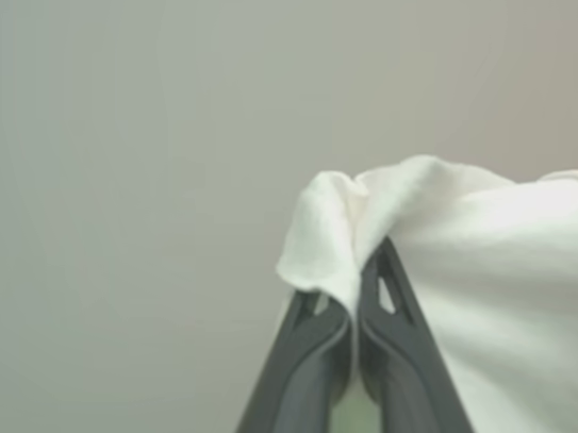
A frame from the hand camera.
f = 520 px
Input: How far off is the plain pale wall seen at x=183, y=60 from whoever took this picture (centimetres)?
Output: 29.2 centimeters.
Input: camera to pixel x=572, y=36 distance pls
Use centimetres.
Output: 29.4 centimeters.
Input: In this picture, how far from the camera is pixel x=101, y=175 (centimetres)?
Output: 31.0 centimeters.
Input: Find the distance between pixel x=118, y=211 and the camera. Use centimetres.
Output: 31.6 centimeters.
Input: How far off is pixel x=501, y=69 from whoever took this picture (centimetres)?
Output: 29.7 centimeters.
Input: What depth does the camera see pixel x=425, y=137 at (centimetres)?
Output: 30.7 centimeters.
Input: Tell me how far it is between the plain pale wall seen at x=183, y=60 and pixel x=572, y=36. Use centimetres.
Output: 22.7 centimeters.
Input: What's the depth of pixel x=443, y=144 in this frame (centimetres)?
Output: 30.9 centimeters.
